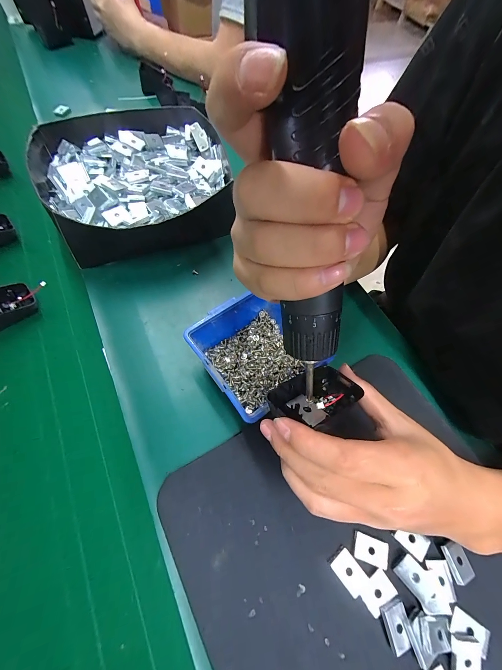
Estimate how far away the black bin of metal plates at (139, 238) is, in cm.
37.1
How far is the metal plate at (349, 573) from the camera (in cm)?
21.9
